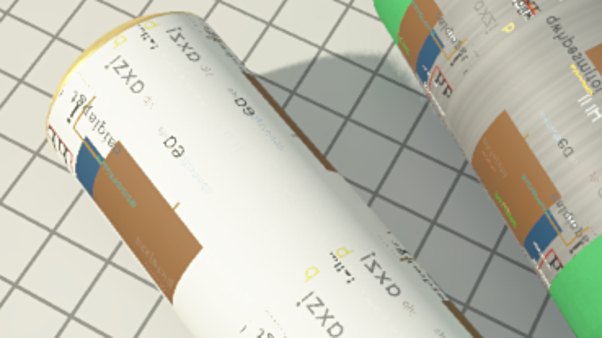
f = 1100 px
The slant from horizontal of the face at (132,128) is 28°.
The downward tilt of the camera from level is 62°.
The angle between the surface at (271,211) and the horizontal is 0°.
